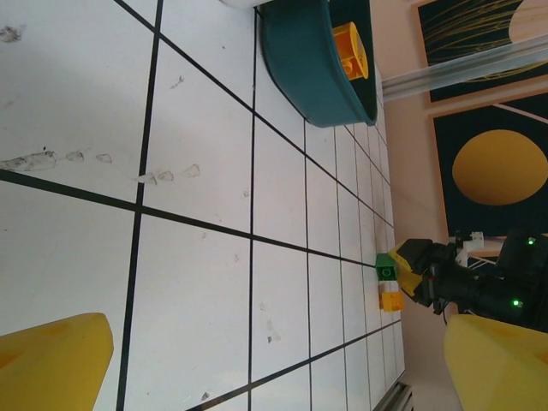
Input: Estimate how far from the lens point (96, 178) is. A rough figure will do. Reply in plain English.
Output: Its depth is about 14 centimetres.
Input: At what distance from the camera does point (336, 129) appear? A rough figure will do. Reply in plain English.
Output: The camera is 46 centimetres from point (336, 129).
Input: Tell me how far into the scene point (442, 235) sits, measured from the camera. A rough figure will do. Reply in plain English.
Output: Estimated at 76 centimetres.
Input: how about point (417, 388), is it farther than 200 centimetres from the camera
Output: Nope
Input: Check whether point (408, 97) lies at a greater depth than point (386, 211).
Output: Yep
Input: Point (526, 360) — depth? A rough figure will do. Reply in plain English.
Output: Point (526, 360) sits about 7 centimetres away.
Input: How much distance lies between point (408, 97) and point (442, 235), point to point? A rough figure will do. Reply in plain English.
Output: It's about 37 centimetres.
